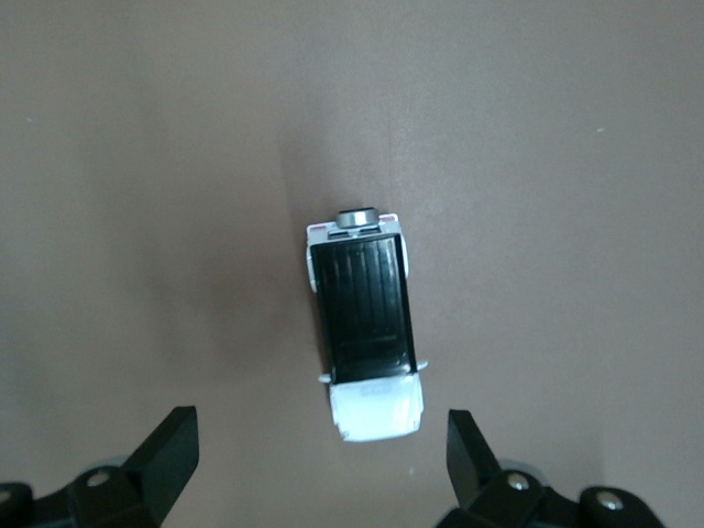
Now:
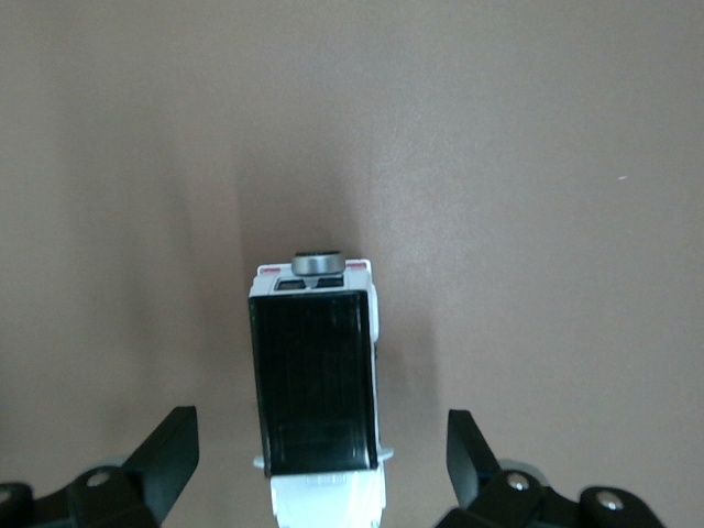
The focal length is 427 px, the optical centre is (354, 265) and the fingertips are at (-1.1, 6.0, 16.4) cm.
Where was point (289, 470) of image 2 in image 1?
[349, 379]
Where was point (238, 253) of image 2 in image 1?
[287, 219]
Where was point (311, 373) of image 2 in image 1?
[363, 297]
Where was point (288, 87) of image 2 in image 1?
[318, 77]
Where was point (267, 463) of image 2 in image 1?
[333, 376]
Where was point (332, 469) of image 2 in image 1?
[382, 376]
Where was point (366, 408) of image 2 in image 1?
[406, 326]
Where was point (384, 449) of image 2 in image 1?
[420, 360]
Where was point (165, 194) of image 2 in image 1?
[224, 173]
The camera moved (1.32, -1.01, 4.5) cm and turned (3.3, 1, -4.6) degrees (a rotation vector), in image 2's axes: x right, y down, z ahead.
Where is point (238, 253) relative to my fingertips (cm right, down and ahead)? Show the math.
In image 1: (287, 219)
Lens distortion: small
Corrected for the turn = (287, 219) rotated by (-3.3, -1, 4.6) degrees = (283, 238)
Shift in x = 283 − 238 = 45 px
Pixels from centre = 283 − 354 = -71 px
Depth = (focal length × move right − pixels from centre × move ahead) ÷ shift = (427 × 1.32 − (-71) × 4.5) ÷ 45 = (563.64 − (-319.5)) ÷ 45 = 883.14 ÷ 45 = 19.6 cm
Right of the camera = (x − centre x) × depth ÷ focal length = (238 − 354) × 19.6 ÷ 427 = -5.3 cm
Down from the camera = (y − centre y) × depth ÷ focal length = (253 − 265) × 19.6 ÷ 427 = -0.6 cm
From the fingertips = (right, down, depth) − fingertips = (-5.3, -0.6, 19.6) − (-1.1, 6.0, 16.4) = (-4.2, -6.6, 3.2) cm
Between the fingers? no
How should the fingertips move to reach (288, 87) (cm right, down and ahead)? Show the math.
In image 1: (318, 77)
Lens distortion: small
Corrected for the turn = (318, 77) rotated by (-3.3, -1, 4.6) degrees = (325, 103)
Shift in x = 325 − 288 = 37 px
Pixels from centre = 325 − 354 = -29 px
Depth = (focal length × move right − pixels from centre × move ahead) ÷ shift = (427 × 1.32 − (-29) × 4.5) ÷ 37 = (563.64 − (-130.5)) ÷ 37 = 694.14 ÷ 37 = 18.8 cm
Right of the camera = (x − centre x) × depth ÷ focal length = (288 − 354) × 18.8 ÷ 427 = -2.9 cm
Down from the camera = (y − centre y) × depth ÷ focal length = (87 − 265) × 18.8 ÷ 427 = -7.8 cm
From the fingertips = (right, down, depth) − fingertips = (-2.9, -7.8, 18.8) − (-1.1, 6.0, 16.4) = (-1.8, -13.8, 2.4) cm
Between the fingers? no
